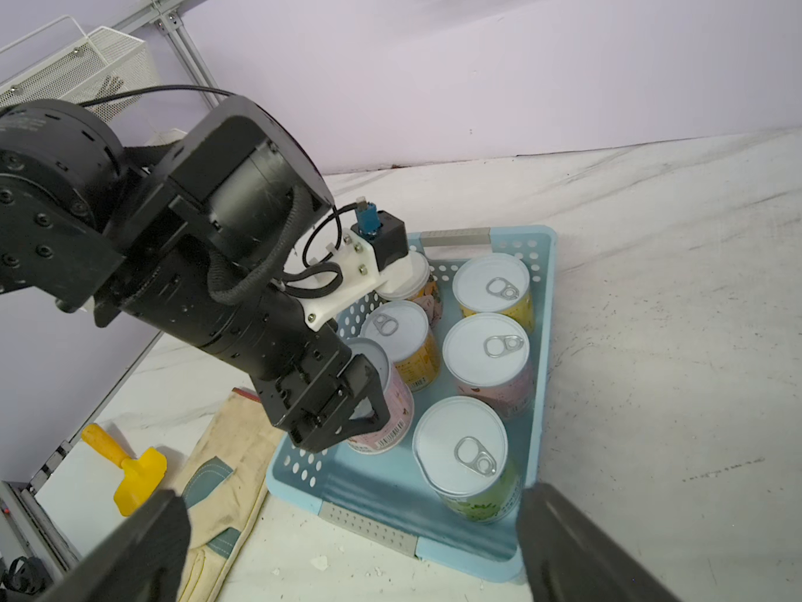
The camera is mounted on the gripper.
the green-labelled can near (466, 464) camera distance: 30 cm
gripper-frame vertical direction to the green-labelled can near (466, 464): down
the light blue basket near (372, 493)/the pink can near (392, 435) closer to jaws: the pink can
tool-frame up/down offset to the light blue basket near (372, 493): 25 cm down
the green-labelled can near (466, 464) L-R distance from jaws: 9 cm to the right
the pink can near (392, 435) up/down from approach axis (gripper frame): 17 cm down
